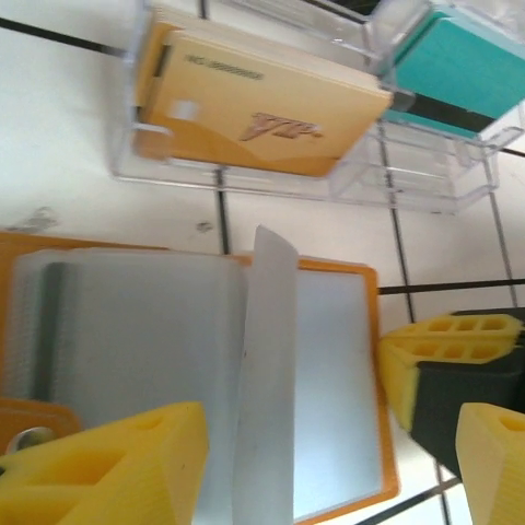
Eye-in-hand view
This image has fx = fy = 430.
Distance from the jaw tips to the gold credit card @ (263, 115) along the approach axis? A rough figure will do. 4 in
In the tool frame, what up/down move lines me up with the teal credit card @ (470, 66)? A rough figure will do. 3 in up
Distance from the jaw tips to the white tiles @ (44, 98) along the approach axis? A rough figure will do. 3 in
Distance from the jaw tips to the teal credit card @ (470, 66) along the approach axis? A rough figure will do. 6 in
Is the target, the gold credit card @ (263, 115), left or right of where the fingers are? Left
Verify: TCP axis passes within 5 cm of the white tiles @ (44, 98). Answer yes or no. No
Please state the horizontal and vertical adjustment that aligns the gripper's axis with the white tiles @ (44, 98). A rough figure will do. 4 in left, 2 in up
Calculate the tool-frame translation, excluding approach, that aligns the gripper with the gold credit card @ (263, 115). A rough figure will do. 1 in left, 2 in up
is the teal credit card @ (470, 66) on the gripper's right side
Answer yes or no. Yes
